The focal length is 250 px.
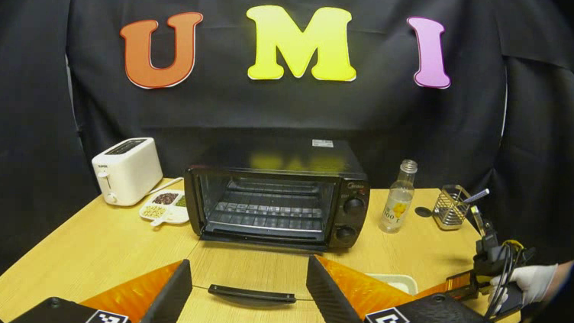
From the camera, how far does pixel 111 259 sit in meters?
0.359

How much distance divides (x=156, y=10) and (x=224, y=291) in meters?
0.906

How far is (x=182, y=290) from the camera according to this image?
0.375ft

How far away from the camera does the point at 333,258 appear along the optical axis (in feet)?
1.431

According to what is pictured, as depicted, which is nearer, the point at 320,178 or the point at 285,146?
the point at 320,178

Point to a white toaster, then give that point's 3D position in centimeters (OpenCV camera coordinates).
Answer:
[127,169], at (-39.8, 2.5, 51.9)

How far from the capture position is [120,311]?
6.7cm

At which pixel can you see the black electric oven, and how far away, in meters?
[278, 198], 0.558 meters

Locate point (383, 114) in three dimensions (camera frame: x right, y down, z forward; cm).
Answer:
(31.2, -16.8, 72.3)

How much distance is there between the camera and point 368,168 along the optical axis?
790mm

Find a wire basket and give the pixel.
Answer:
(452, 205)

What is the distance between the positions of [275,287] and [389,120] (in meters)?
0.638

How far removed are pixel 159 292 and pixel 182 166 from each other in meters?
0.736

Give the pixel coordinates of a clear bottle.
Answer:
[398,198]

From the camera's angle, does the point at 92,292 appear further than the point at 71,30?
No

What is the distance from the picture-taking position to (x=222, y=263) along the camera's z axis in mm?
414

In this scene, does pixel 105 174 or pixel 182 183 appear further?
pixel 182 183

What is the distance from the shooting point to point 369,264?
0.416 meters

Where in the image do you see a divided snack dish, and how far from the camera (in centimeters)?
[166,205], 54.7 centimeters

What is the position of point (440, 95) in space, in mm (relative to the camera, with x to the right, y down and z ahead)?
(535, -250, 684)

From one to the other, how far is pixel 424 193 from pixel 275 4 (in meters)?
0.792

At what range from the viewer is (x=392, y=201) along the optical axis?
482 millimetres
